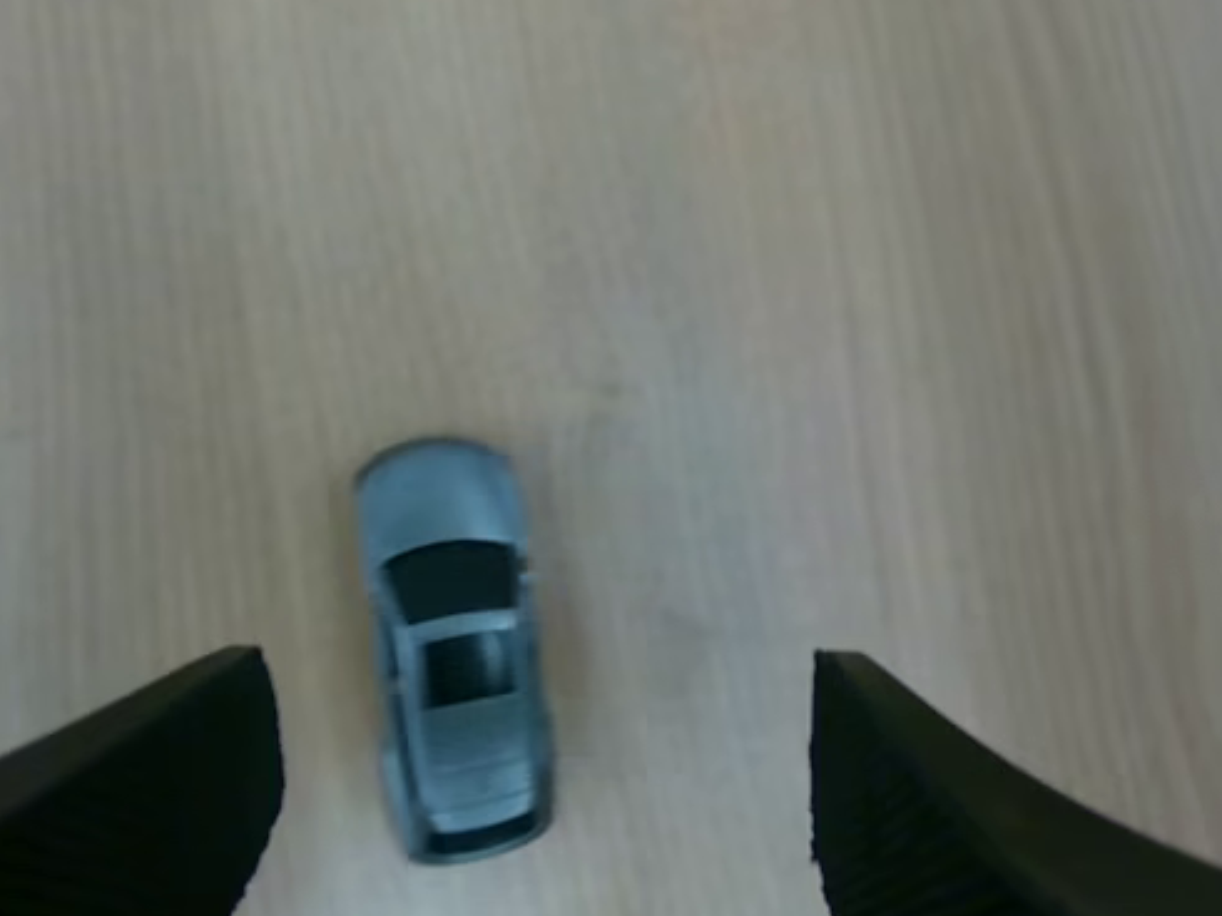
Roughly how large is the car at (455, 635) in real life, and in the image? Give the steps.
True size ~ 6.7 cm
Endpoints: (437, 438), (476, 857)
Size in the image = sqrt((476 - 437)**2 + (857 - 438)**2) = 421 px
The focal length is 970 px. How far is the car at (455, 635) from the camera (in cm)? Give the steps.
Depth = focal length * true size / size in the image = 970 * 6.7 / 421 = 15.4 cm
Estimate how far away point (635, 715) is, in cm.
17.5
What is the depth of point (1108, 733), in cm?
20.0
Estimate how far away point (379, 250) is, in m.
0.17
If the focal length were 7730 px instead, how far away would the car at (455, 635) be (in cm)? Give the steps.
Depth = focal length * true size / size in the image = 7730 * 6.7 / 421 = 123.0 cm
